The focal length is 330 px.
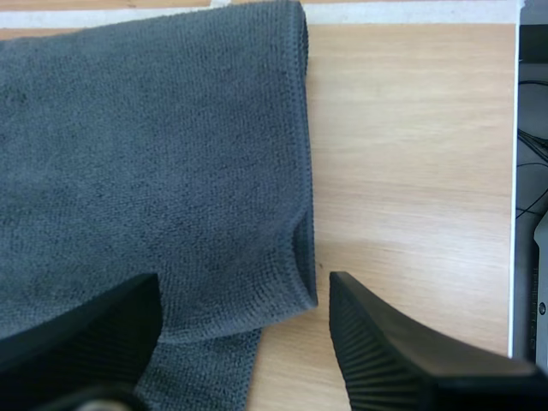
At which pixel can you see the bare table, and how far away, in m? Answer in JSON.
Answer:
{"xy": [411, 153], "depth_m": 0.148}

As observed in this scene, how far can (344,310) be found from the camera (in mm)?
104

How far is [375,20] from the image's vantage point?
0.537ft

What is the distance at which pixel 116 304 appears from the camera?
9.2 cm

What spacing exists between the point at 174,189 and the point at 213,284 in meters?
0.046

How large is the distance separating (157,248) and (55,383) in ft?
0.265

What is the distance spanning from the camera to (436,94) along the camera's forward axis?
0.151 meters

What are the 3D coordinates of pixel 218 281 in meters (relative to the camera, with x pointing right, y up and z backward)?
(-0.025, -0.032, -0.136)

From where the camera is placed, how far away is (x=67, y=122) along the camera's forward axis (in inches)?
6.53

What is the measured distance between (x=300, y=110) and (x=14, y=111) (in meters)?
0.149

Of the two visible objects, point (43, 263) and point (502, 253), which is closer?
point (502, 253)

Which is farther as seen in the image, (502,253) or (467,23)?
(467,23)

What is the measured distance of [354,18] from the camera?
0.166m

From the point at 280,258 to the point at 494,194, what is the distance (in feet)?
0.309

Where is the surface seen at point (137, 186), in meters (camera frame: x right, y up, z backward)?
(-0.065, 0.008, -0.152)

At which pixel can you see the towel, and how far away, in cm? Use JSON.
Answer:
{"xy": [146, 162], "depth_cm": 15.4}

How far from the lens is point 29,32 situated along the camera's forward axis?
20.5cm

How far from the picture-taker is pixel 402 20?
16.1 cm
